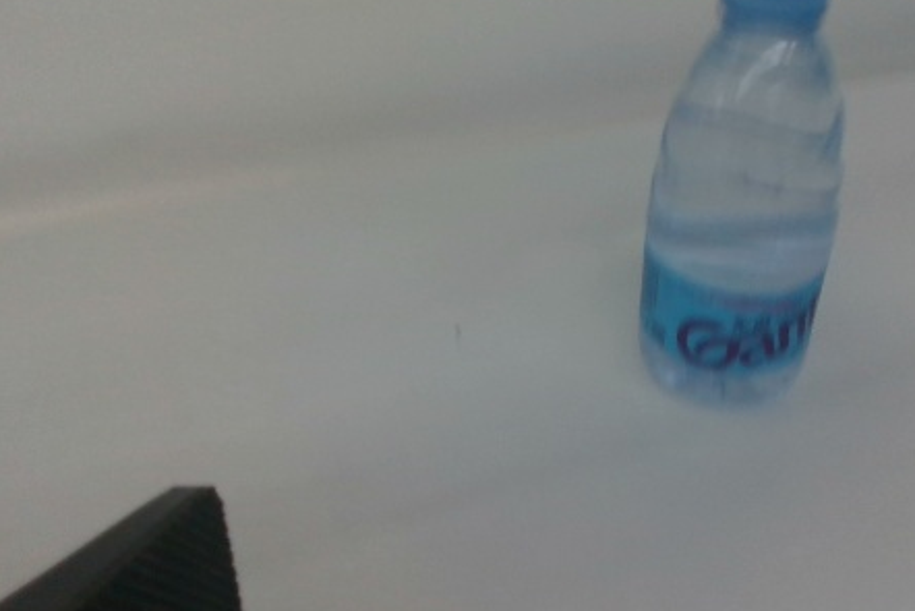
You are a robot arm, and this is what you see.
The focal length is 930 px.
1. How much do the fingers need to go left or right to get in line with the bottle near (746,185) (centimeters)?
Right 5.4 cm
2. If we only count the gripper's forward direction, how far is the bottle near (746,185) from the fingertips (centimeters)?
18.8 cm
